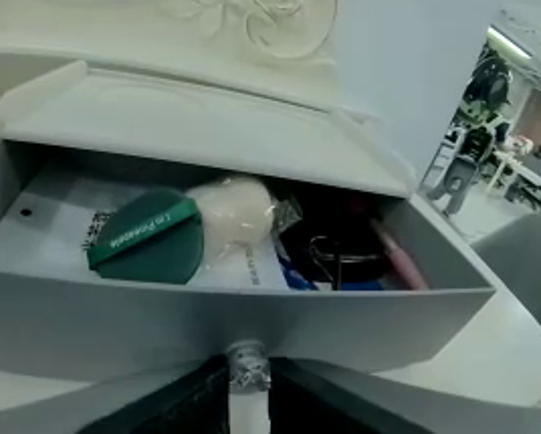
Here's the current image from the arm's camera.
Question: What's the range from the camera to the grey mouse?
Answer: not in this picture

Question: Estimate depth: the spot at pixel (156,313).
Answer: about 9.8cm

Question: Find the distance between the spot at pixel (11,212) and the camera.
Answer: about 13.5cm

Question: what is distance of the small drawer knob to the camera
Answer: about 10.5cm

